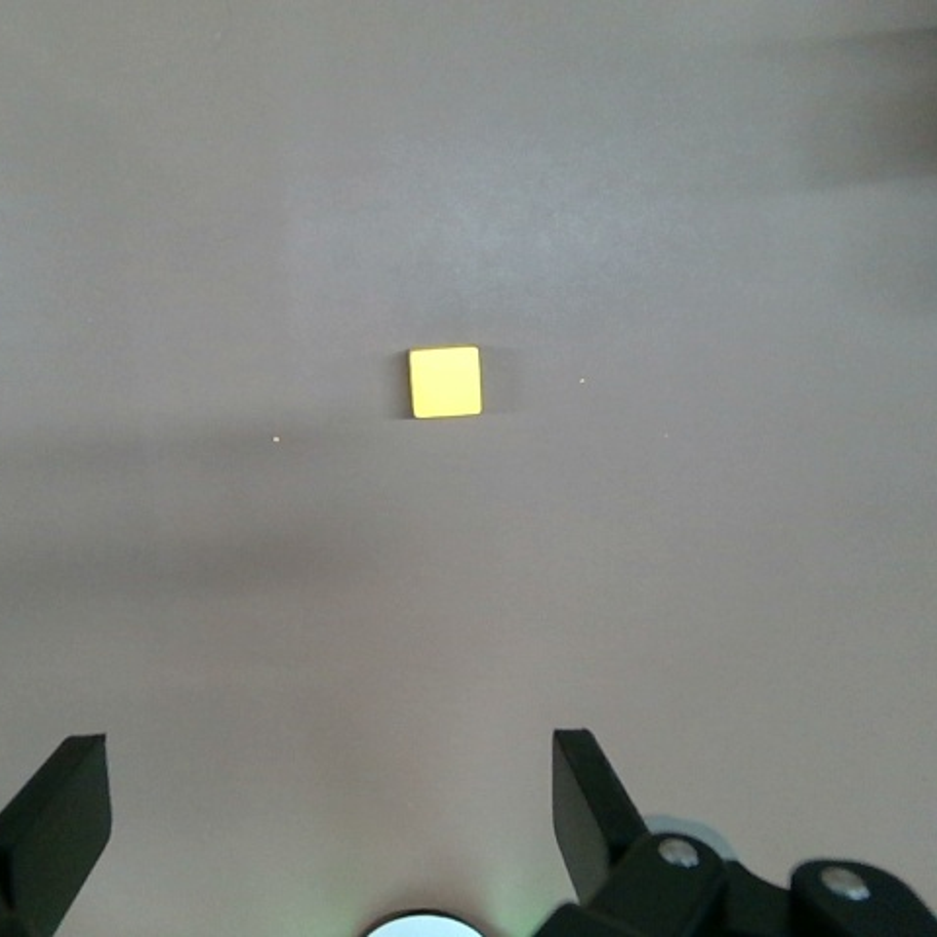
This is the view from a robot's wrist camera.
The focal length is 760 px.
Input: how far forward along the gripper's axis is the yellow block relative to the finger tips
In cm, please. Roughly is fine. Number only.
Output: 40
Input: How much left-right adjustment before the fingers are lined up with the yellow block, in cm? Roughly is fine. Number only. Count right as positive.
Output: 6
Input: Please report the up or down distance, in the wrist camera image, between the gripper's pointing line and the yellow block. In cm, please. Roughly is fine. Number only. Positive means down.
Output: -9
